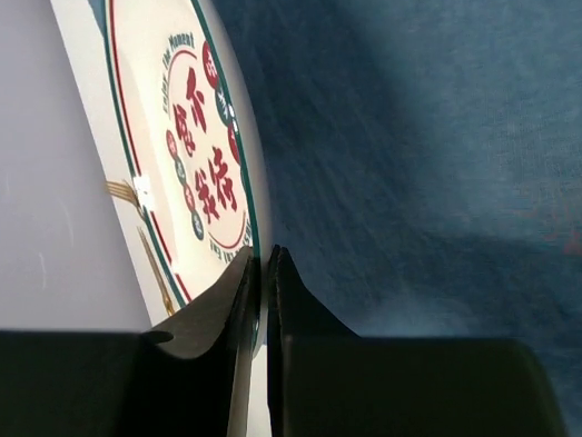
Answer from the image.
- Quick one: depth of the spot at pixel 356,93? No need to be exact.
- About 18 cm.
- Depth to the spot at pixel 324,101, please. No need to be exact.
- The spot at pixel 324,101 sits about 19 cm away.
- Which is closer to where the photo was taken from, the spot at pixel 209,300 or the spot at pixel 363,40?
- The spot at pixel 209,300.
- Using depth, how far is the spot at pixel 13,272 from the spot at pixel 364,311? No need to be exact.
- 71 cm
